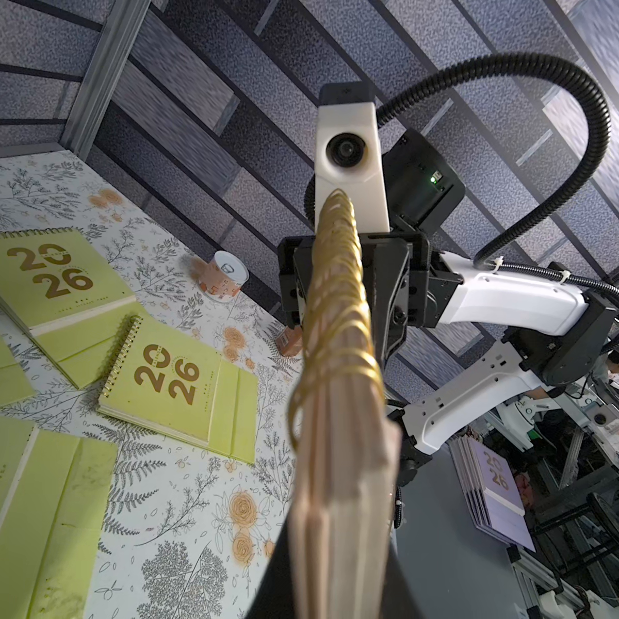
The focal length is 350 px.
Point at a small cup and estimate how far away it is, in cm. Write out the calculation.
Location: (224, 276)
Edges: (210, 297), (237, 257)
Size in the image = sqrt((237 - 210)**2 + (297 - 257)**2) = 48 px
Real size ~ 9.0 cm
Distance from the camera = focal length * real size / size in the image = 350 * 9.0 / 48 = 65.6 cm
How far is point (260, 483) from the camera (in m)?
0.48
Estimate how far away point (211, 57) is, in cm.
63.6
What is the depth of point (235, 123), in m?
0.68
